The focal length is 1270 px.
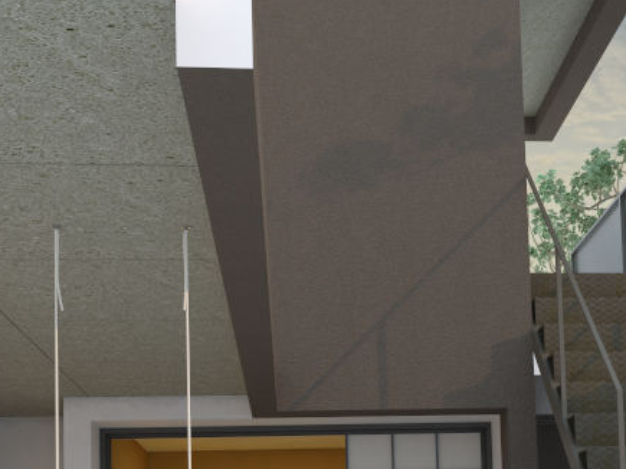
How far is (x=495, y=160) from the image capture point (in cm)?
818

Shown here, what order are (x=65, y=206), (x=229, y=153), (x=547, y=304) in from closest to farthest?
(x=229, y=153) < (x=65, y=206) < (x=547, y=304)

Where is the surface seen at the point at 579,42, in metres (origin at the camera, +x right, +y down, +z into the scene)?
(2.09, -1.50, 10.20)

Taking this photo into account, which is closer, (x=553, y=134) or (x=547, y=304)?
(x=547, y=304)

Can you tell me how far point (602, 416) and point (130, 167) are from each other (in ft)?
12.4

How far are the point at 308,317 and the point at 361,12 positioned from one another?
1.98 meters

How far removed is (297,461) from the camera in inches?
436

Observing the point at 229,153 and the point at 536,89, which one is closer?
the point at 229,153

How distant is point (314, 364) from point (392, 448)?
3.36 ft

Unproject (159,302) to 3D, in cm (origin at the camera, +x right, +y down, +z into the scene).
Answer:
(-65, 29, 555)

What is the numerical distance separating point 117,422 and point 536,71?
16.3 ft

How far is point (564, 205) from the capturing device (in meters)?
14.8

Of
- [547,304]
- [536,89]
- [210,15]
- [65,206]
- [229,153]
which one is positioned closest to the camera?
[210,15]

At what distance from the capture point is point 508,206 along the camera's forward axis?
26.6ft

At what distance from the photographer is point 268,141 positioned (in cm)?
817

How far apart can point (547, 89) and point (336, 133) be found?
375 centimetres

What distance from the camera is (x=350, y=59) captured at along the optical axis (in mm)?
8333

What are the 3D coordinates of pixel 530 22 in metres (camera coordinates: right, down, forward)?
(1.68, -1.62, 10.10)

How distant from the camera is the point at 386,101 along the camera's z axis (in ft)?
27.1

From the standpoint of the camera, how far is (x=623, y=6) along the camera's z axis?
9426 mm

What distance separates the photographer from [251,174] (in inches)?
137

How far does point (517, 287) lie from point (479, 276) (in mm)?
244

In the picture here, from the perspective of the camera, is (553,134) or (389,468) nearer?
(389,468)
